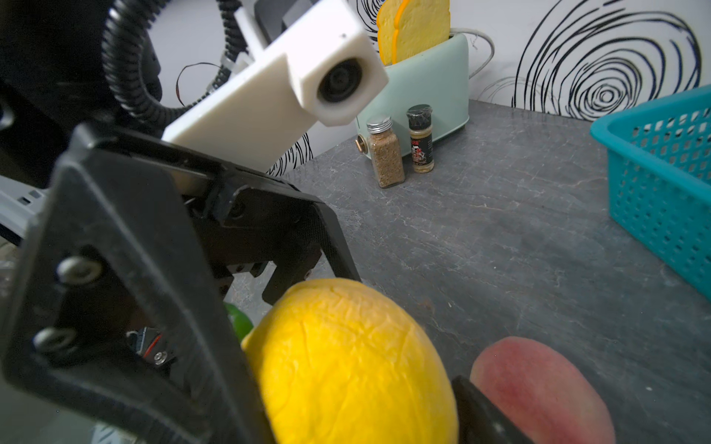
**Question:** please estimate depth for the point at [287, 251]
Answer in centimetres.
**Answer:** Around 14.9 centimetres.

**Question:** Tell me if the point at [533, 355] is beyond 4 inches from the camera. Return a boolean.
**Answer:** True

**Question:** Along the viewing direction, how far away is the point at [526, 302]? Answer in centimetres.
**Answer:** Around 25.9 centimetres.

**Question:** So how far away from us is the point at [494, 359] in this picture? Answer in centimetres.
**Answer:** Around 18.2 centimetres.

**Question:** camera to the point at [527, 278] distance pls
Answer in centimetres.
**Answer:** Around 27.6 centimetres.

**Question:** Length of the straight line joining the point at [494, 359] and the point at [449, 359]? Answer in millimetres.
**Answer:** Around 70 millimetres.

